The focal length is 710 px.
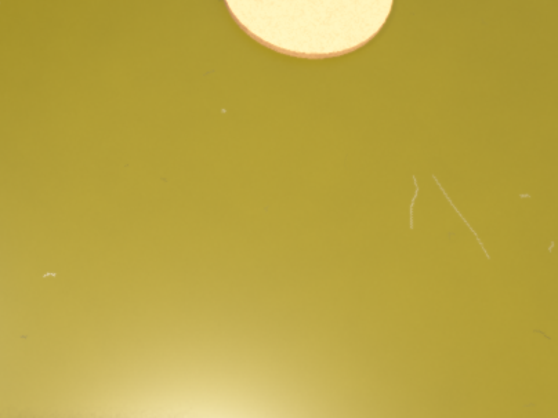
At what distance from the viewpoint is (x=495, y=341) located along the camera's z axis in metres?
0.298

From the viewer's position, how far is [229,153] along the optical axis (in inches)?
12.48

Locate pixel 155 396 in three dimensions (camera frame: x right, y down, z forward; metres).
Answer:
(-0.048, 0.072, 0.269)

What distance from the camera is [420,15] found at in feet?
1.192

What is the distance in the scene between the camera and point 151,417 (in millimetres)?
266

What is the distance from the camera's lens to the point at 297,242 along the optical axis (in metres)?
0.304

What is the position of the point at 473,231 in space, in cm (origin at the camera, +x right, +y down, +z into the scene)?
(8.5, 1.0, 31.7)

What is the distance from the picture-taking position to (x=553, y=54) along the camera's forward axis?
364 millimetres

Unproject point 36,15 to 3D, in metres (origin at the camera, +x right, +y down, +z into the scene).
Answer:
(-0.114, -0.091, 0.333)

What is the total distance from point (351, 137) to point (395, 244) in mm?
55

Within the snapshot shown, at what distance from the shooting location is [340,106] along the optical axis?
335mm

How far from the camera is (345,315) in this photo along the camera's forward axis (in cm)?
29.3

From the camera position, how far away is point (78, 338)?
274 mm
